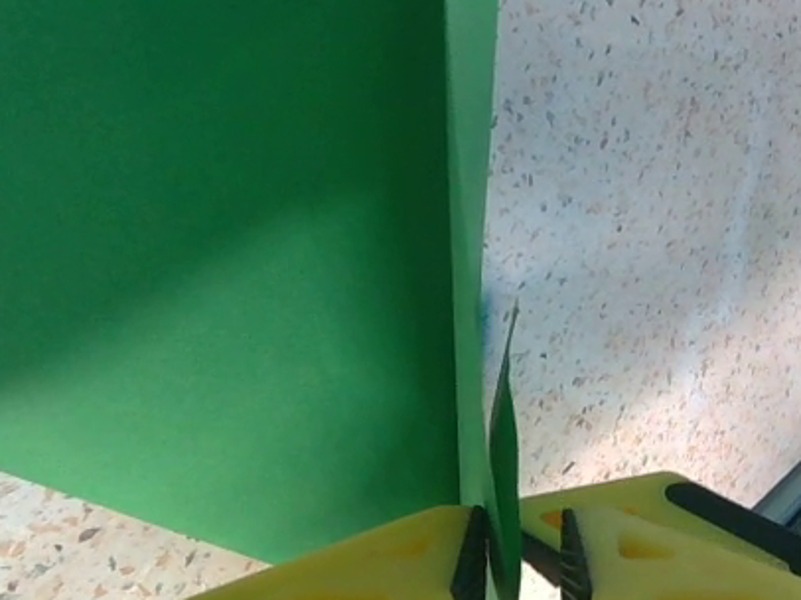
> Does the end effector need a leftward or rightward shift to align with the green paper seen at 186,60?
Left.
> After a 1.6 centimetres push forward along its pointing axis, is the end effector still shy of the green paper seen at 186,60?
Yes.
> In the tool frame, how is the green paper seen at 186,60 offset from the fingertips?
Left: 4.7 centimetres, then up: 5.0 centimetres, then forward: 3.9 centimetres.
